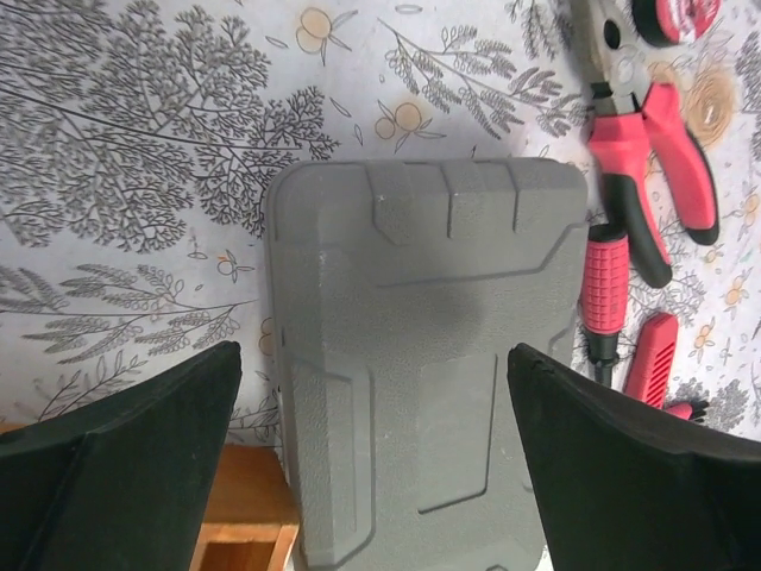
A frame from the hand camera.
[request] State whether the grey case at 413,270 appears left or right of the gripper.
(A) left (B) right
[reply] (B)
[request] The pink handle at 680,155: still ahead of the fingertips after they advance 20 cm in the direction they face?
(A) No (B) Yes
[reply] (A)
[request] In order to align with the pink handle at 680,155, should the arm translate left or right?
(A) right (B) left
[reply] (A)
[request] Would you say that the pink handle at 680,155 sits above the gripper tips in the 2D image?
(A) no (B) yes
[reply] (B)
